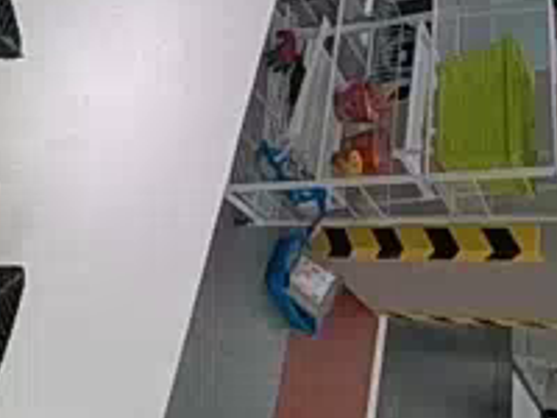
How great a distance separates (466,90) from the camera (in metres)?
1.495

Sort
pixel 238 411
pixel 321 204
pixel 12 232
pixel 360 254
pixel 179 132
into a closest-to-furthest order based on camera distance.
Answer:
pixel 12 232
pixel 179 132
pixel 321 204
pixel 238 411
pixel 360 254

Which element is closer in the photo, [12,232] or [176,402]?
[12,232]

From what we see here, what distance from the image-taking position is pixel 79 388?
303 mm

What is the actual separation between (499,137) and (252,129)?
0.721 meters

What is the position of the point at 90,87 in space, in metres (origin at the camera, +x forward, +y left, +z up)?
(0.313, 0.100, 0.065)

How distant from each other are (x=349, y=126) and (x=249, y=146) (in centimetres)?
31.6

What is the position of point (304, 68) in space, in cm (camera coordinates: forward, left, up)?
(197.8, -8.5, 46.6)

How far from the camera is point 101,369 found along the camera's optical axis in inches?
12.40

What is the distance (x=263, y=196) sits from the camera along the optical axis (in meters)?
1.837

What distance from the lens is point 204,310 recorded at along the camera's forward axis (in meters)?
1.743

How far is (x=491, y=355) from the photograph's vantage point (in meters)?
5.347

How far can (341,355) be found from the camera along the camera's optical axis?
2.581 m

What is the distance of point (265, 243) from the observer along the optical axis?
80.64 inches

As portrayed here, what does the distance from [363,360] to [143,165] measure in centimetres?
260.0

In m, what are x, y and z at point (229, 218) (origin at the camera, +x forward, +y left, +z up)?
(1.855, 0.152, -0.027)

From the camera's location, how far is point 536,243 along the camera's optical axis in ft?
6.436

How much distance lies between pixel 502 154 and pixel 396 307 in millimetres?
1484

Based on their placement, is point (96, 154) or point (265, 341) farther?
point (265, 341)

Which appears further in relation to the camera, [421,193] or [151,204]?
[421,193]

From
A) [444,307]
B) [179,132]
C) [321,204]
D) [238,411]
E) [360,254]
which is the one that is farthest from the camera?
[444,307]

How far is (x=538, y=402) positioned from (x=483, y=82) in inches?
280.99

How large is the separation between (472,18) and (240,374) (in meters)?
1.366
